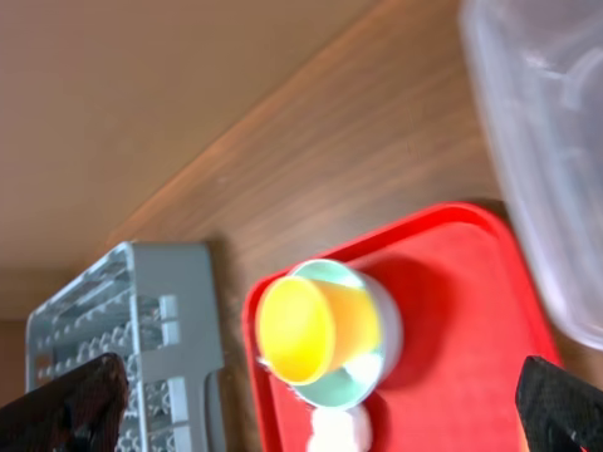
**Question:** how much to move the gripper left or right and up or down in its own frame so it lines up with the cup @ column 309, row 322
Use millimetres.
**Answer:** 11 mm to the left, then 132 mm down.

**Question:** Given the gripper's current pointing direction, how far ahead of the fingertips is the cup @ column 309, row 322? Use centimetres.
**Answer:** About 18.8 cm.

